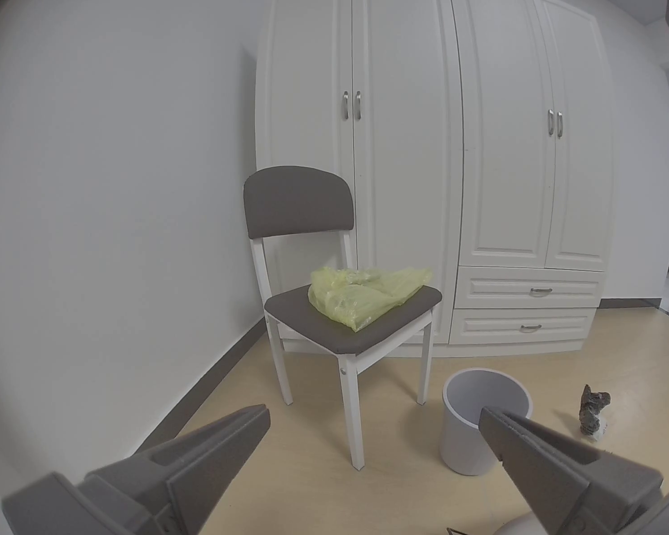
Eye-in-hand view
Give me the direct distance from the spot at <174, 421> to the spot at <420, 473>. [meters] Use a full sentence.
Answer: The direct distance between the spot at <174, 421> and the spot at <420, 473> works out to 0.823 m.
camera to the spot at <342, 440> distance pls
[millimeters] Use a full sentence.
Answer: The spot at <342, 440> lies at roughly 604 mm from the camera.
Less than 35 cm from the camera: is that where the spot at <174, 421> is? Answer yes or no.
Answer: no
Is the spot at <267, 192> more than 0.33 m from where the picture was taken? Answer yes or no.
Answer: yes
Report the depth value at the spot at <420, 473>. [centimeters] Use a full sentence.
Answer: Seen from the camera, the spot at <420, 473> lies at a depth of 45.3 cm.
